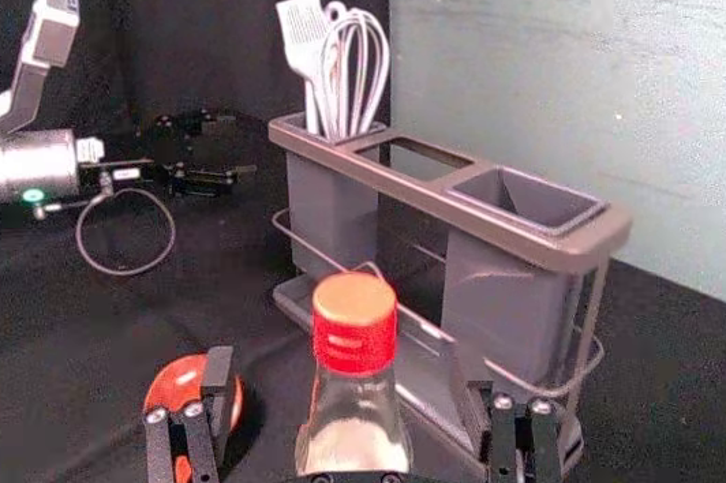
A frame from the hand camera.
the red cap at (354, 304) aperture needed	2.8 centimetres
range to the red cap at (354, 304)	18.3 centimetres
